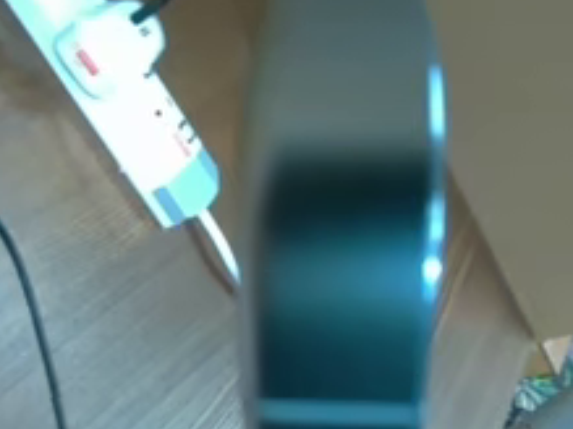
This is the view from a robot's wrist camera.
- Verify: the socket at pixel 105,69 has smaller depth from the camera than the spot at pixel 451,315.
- yes
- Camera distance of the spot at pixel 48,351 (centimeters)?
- I'd say 48.9 cm.
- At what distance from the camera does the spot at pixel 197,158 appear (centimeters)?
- It's 59.8 cm away.
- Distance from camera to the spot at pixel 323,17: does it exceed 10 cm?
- no
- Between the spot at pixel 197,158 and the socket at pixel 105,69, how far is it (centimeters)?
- approx 10.1 cm
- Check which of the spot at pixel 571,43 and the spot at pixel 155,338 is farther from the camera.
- The spot at pixel 571,43 is deeper.
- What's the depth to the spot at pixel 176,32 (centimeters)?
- Estimated at 65.9 cm.
